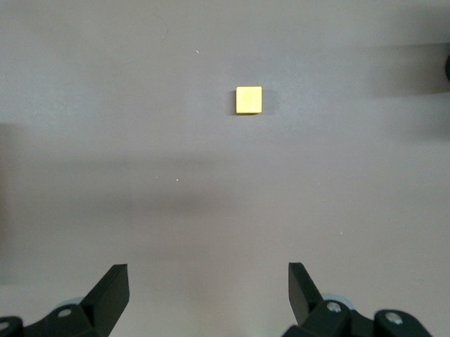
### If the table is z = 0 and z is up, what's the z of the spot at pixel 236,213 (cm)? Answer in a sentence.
Its height is 0.0 centimeters.

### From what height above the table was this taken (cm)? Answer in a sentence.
The camera is at 59.1 centimeters.

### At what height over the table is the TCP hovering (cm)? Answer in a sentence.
I'd estimate 43.9 centimeters.

